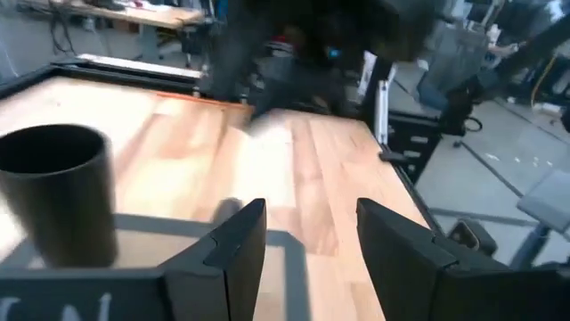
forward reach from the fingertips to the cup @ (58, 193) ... 8.8 centimeters.
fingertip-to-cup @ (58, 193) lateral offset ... Left: 17.5 centimeters.
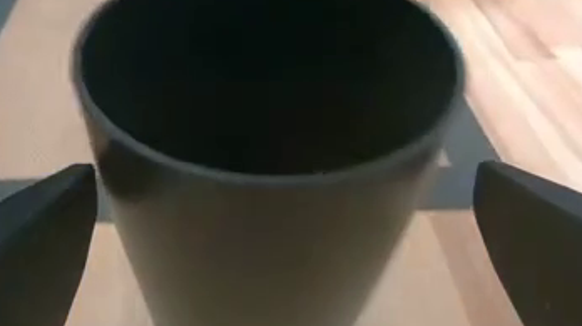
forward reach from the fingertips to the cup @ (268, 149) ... 3.4 centimeters.
